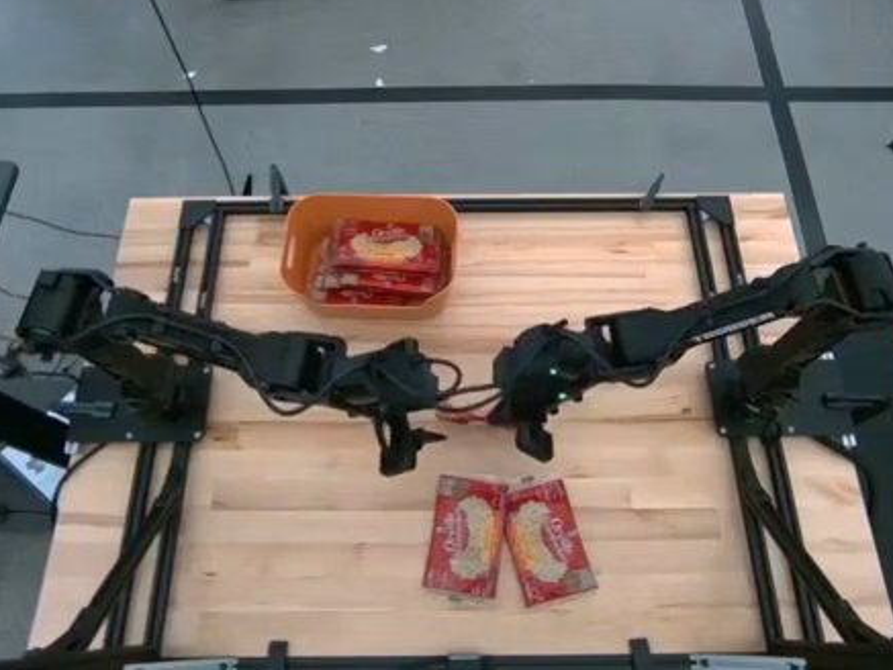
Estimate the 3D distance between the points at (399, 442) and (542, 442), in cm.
17.9
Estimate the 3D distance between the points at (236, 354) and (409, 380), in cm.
21.0
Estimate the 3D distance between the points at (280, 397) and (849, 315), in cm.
61.6
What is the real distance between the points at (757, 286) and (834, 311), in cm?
7.7
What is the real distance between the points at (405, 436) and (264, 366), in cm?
20.6
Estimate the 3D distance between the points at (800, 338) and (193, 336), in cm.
71.8
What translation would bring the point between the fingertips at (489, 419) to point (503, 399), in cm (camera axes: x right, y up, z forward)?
1.9, 3.3, -2.3
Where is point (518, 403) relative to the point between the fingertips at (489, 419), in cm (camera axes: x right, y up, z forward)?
3.5, 3.2, -5.5
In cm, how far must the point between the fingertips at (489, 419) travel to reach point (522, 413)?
8.3
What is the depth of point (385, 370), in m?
0.733
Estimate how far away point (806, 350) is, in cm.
80.0
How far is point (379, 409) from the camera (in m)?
0.815
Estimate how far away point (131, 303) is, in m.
0.665
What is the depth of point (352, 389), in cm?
73.8
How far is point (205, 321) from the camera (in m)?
0.706
